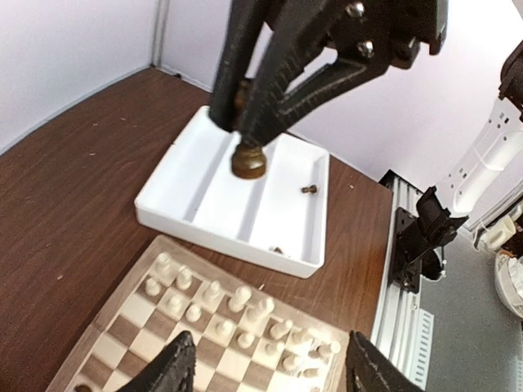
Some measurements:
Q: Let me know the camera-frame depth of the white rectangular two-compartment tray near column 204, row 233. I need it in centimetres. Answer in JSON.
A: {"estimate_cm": 34.6}
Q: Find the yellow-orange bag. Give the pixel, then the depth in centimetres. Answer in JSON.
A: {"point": null, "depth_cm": null}
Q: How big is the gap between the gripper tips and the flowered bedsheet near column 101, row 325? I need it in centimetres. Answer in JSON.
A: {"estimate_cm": null}
